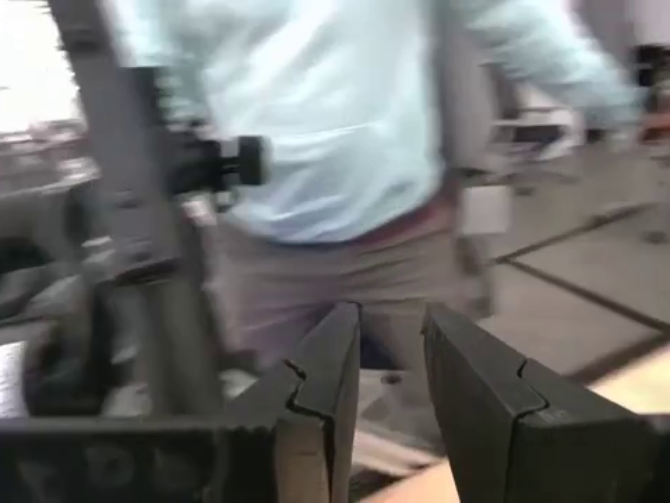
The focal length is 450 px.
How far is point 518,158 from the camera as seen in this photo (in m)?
3.67

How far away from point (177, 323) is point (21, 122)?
3.97m

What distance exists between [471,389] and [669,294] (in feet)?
7.56

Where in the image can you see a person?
(331, 126)

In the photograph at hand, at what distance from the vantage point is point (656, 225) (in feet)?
8.30

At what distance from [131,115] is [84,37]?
30mm

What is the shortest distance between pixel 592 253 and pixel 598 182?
139.3cm

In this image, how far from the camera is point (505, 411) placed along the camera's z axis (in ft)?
0.21

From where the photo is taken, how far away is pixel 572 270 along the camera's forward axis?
224.2cm

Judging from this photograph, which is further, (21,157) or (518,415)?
(21,157)

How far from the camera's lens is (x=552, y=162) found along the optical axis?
13.218 ft

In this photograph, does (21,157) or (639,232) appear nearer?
(639,232)

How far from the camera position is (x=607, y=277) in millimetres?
2116

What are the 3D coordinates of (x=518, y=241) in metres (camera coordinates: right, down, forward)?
(1.114, -0.064, 2.701)

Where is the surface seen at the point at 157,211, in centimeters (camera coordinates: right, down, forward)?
(-5.8, -1.3, 15.2)

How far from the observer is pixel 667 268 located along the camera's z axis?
6.801 feet

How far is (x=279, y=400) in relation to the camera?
63 millimetres
